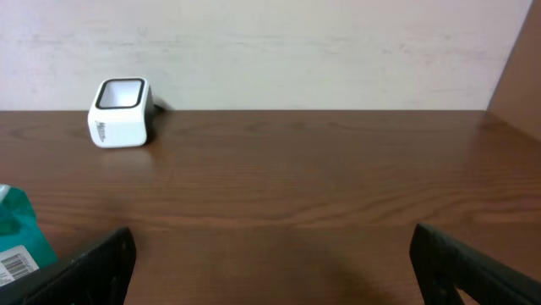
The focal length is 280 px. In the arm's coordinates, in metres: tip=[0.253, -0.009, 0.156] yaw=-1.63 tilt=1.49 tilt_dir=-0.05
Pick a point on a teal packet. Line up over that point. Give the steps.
Teal packet: at (27, 253)
Going straight down, the gripper lands: below the picture
Gap right in the picture ≈ -0.165 m
Gap up in the picture ≈ 0.059 m
Picture right, in the arm's axes = (cos(yaw), sin(yaw)) = (cos(-1.63), sin(-1.63)) = (-0.059, -0.998)
Picture up, in the arm's axes = (-sin(yaw), cos(yaw)) = (0.998, -0.059)
Move = gap right × picture right + gap up × picture up = -0.165 × (-0.059, -0.998) + 0.059 × (0.998, -0.059) = (0.069, 0.161) m
Target = tip + move = (0.253, -0.009) + (0.069, 0.161) = (0.322, 0.152) m
Distance to move = √(0.069² + 0.161²) = 0.175 m
Already lined up (within 0.02 m)? 0.175 ≥ 0.02, so no
